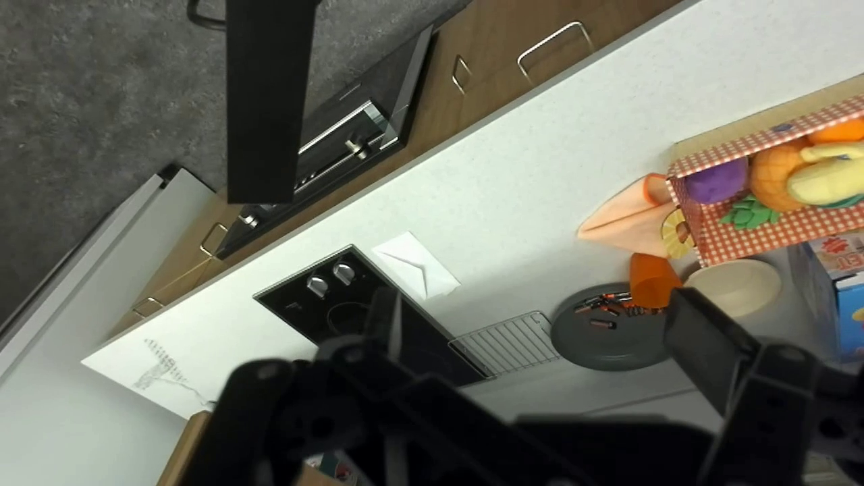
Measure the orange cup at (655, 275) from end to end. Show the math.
Physical size ≈ 8.3 cm
Endpoints: (655, 256), (655, 308)
Size in the image = 308 − 256 = 52 px
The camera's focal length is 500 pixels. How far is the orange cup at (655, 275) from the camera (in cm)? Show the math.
Distance from the camera = focal length × physical size / size in the image = 500 × 8.3 / 52 = 79.8 cm
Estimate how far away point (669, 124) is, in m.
0.678
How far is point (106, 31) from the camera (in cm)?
168.1
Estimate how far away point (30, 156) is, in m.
2.084
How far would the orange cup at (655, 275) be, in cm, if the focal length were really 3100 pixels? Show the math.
Distance from the camera = focal length × physical size / size in the image = 3100 × 8.3 / 52 = 494.8 cm
